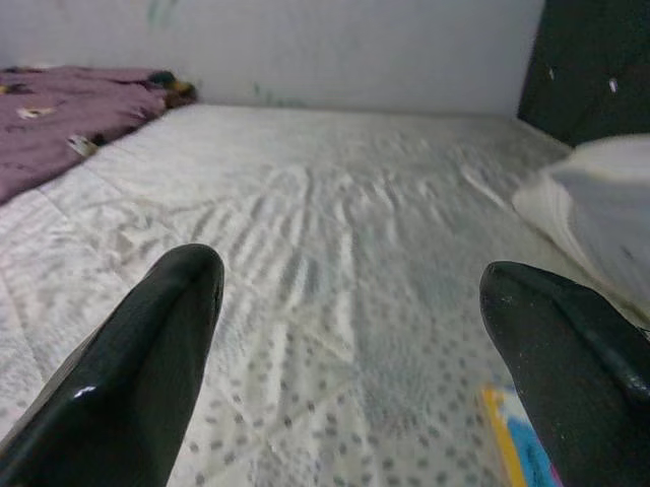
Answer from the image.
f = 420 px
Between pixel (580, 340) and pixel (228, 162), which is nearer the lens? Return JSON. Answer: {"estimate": "pixel (580, 340)"}
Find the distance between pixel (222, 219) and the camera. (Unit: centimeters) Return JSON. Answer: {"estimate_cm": 60.9}
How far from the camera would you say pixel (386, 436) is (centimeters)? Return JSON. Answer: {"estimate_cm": 29.9}
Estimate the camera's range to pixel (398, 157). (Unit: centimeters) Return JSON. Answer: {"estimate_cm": 91.9}
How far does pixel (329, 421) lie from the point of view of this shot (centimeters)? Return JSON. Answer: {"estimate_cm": 30.8}
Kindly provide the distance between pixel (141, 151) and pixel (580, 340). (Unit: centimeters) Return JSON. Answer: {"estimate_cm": 94.2}
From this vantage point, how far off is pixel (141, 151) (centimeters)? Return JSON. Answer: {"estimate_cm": 87.7}
